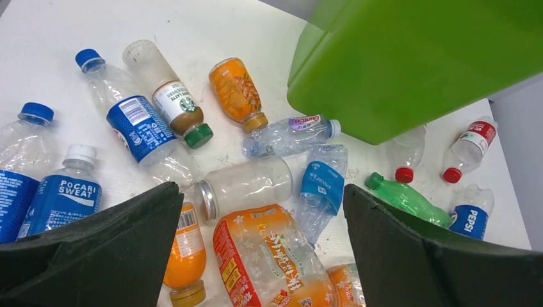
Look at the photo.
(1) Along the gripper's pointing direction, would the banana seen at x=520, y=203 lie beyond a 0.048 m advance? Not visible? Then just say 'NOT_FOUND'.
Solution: NOT_FOUND
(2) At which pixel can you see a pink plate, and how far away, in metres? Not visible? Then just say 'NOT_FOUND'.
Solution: NOT_FOUND
(3) Is the orange-labelled bottle seen at x=269, y=256 inside 0.1 m of the manipulator's finger tips? Not visible? Then just say 'NOT_FOUND'.
Solution: No.
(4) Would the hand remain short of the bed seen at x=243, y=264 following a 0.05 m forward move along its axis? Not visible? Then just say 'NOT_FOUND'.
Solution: NOT_FOUND
